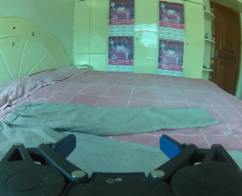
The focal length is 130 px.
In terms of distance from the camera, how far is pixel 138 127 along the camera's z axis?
0.437 metres

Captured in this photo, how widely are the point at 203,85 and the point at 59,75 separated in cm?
133.4

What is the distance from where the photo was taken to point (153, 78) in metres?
1.183

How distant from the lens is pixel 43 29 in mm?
1247

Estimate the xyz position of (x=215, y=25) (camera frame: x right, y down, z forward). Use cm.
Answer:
(181.0, -142.7, 183.7)

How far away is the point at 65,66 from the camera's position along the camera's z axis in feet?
6.075

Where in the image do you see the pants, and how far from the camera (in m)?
[103,118], 0.498 m

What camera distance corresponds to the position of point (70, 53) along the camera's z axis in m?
1.997

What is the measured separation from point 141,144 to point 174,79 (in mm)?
1023

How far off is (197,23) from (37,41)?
2171 mm

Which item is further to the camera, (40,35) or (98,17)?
(98,17)

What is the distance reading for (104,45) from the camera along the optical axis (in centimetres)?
197.5

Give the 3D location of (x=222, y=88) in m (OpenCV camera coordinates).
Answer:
(2.066, -0.226, 2.191)

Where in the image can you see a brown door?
(226,44)

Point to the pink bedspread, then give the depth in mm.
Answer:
[158,89], 870 mm

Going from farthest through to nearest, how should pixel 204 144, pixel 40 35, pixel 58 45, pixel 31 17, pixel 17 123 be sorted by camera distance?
1. pixel 58 45
2. pixel 40 35
3. pixel 31 17
4. pixel 17 123
5. pixel 204 144

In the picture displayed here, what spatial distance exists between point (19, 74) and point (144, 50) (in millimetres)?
1657

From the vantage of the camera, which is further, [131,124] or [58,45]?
[58,45]

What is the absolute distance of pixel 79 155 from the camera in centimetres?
30.7

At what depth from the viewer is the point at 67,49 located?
188.3cm
